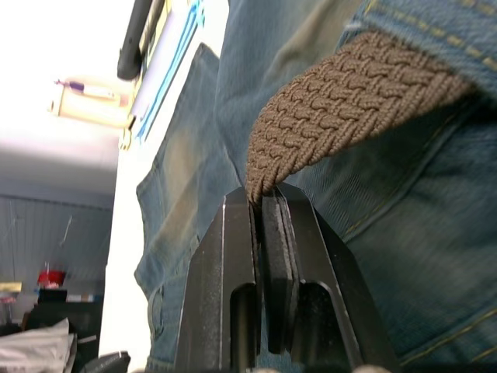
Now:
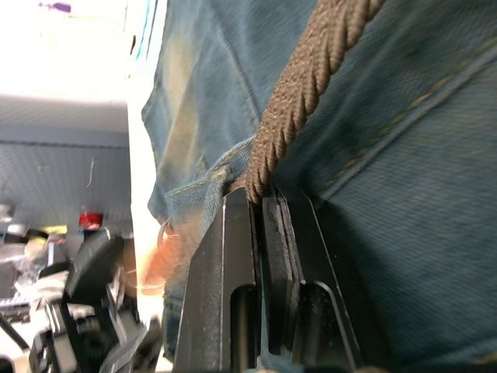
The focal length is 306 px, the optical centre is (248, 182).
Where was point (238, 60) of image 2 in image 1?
[237, 176]
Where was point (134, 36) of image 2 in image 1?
[135, 115]
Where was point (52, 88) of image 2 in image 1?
[47, 148]
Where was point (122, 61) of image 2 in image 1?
[119, 132]
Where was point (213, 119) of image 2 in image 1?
[211, 210]
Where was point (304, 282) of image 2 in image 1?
on the gripper
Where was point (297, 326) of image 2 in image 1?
on the gripper
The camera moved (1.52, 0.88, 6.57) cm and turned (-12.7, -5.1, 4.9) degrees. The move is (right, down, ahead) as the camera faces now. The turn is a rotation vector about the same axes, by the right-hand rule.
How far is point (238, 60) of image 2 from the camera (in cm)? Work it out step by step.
In image 1: (237, 176)
Lens distortion: small
Corrected for the turn = (237, 176) rotated by (12.7, 5.1, -4.9) degrees = (261, 107)
Disparity in y = 107 - 60 = 47 px
Pixels from centre = 107 - 182 = -75 px
Depth = (focal length × move down - pixels from centre × move ahead) / disparity = (306 × 0.88 - (-75) × 6.57) / 47 = (269.28 - (-492.75)) / 47 = 762.03 / 47 = 16.2 cm
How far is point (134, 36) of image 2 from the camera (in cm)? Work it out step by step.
In image 1: (135, 115)
Lens distortion: small
Corrected for the turn = (135, 115) rotated by (12.7, 5.1, -4.9) degrees = (150, 52)
Disparity in x = 150 - 134 = 16 px
Pixels from centre = 150 - 248 = -98 px
Depth = (focal length × move right - pixels from centre × move ahead) / disparity = (306 × 1.52 - (-98) × 6.57) / 16 = (465.12 - (-643.86)) / 16 = 1108.98 / 16 = 69.3 cm
